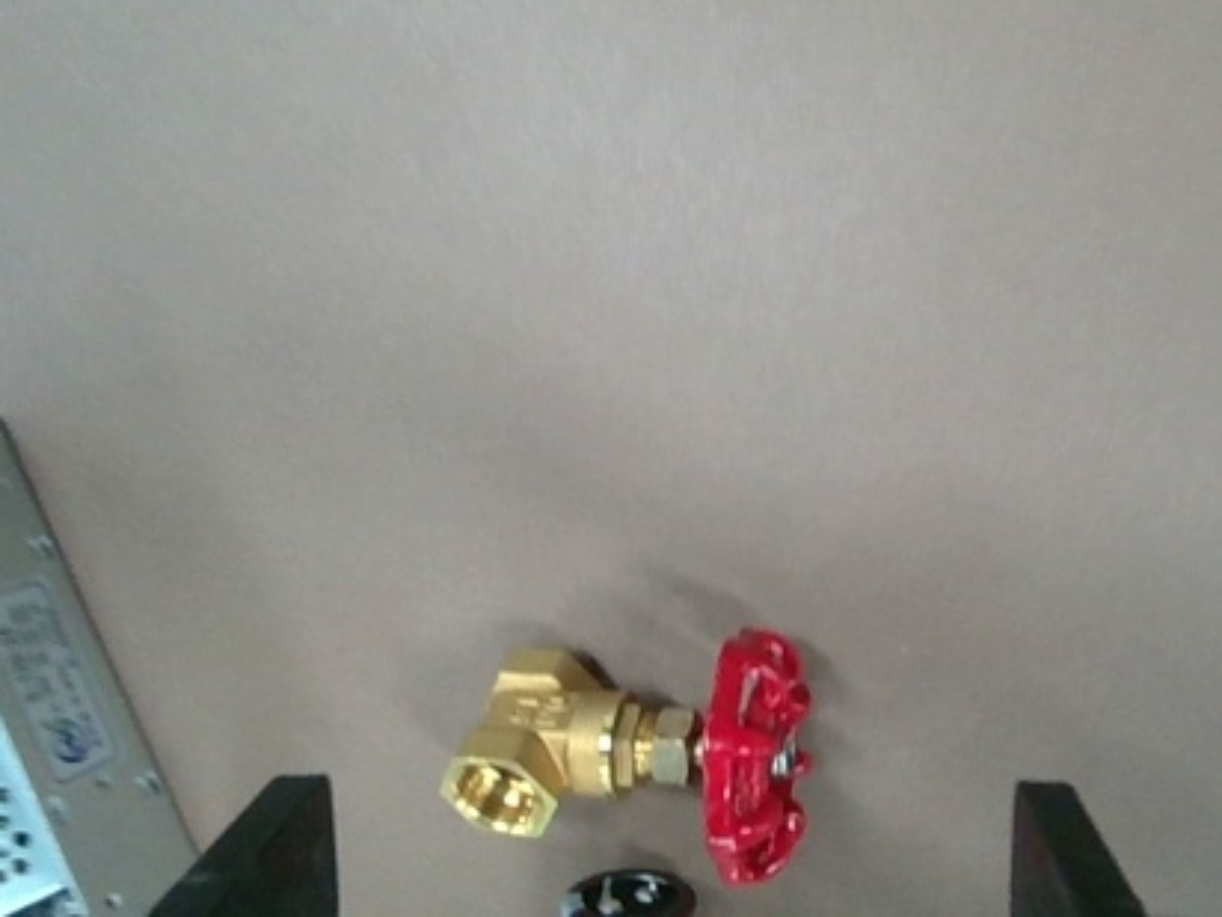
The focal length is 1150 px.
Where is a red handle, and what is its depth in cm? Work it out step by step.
Location: (757, 704)
Opposite edges: (756, 630), (756, 882)
Span in pixels = 882 - 630 = 252 px
Physical span: about 5.1 cm
Distance from the camera = focal length * physical span / span in pixels = 1150 * 5.1 / 252 = 23.3 cm
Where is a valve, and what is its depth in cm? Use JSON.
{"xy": [562, 734], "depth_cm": 24.4}
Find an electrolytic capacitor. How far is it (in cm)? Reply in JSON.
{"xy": [627, 915], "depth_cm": 25.3}
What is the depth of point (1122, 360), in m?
0.26
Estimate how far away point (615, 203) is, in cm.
26.9
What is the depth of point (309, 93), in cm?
27.7
